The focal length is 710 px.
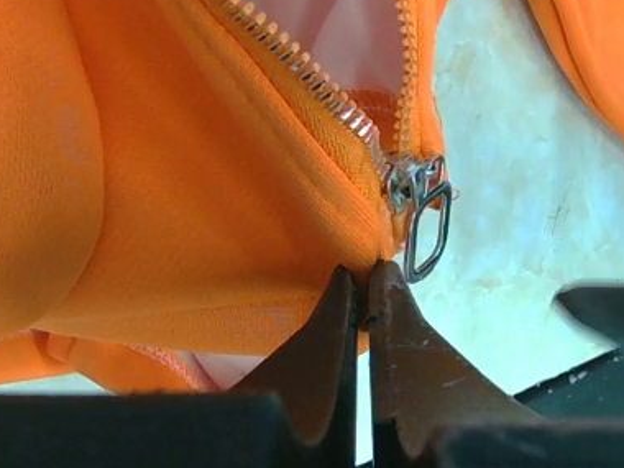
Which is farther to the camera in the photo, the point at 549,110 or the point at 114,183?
the point at 549,110

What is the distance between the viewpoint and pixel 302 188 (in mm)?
131

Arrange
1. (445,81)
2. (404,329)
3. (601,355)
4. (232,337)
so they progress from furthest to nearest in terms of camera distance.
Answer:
(601,355), (445,81), (232,337), (404,329)

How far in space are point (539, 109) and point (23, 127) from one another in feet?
1.00

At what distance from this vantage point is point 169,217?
147 millimetres

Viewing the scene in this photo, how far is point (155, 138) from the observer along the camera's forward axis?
14.3 centimetres

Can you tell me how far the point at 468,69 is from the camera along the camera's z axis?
34.1cm

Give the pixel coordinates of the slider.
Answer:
(421,211)

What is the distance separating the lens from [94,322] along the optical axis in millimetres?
164

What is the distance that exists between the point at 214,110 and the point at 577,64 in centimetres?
30.0

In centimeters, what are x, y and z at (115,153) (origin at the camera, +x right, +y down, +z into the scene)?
(-3.9, -1.6, 14.6)

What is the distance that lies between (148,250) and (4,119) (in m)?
0.04

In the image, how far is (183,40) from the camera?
128 mm

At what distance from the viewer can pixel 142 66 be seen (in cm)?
13.8

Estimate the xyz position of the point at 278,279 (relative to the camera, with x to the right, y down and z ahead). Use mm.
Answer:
(-7, 9, 147)

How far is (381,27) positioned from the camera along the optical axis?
5.50 inches

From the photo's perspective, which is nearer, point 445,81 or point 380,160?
point 380,160

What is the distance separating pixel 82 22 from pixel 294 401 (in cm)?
9.3
